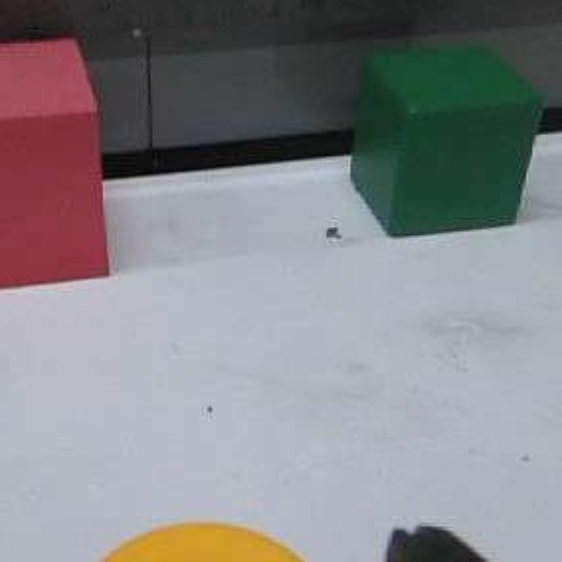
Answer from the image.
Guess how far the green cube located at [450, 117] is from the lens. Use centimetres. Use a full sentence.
In this image, the depth of the green cube located at [450, 117] is roughly 32.5 centimetres.
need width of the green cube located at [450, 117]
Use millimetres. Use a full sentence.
The span of the green cube located at [450, 117] from edge to edge is 64 millimetres.
